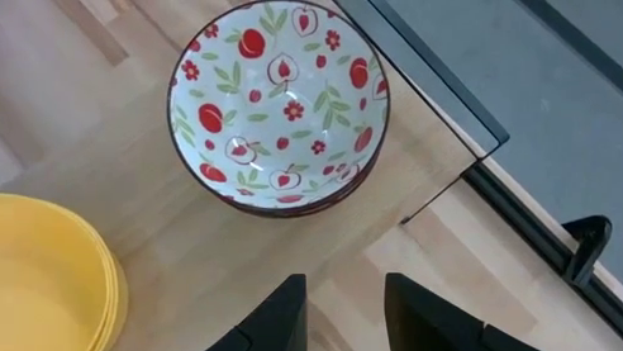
(1) Which side, left or right, should the arm veer to avoid clipping the plain yellow bowl at column 20, row 285?
Solution: right
(2) Suppose the plain yellow bowl at column 20, row 285 gets bumped rightward in the photo. Does that move it toward the centre?
Solution: yes
